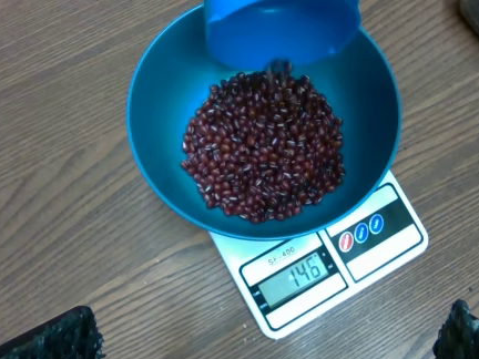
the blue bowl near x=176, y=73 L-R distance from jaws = 0.069 metres to the left
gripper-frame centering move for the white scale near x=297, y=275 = 0.018 metres to the right; 0.102 metres down
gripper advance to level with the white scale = 0.154 metres
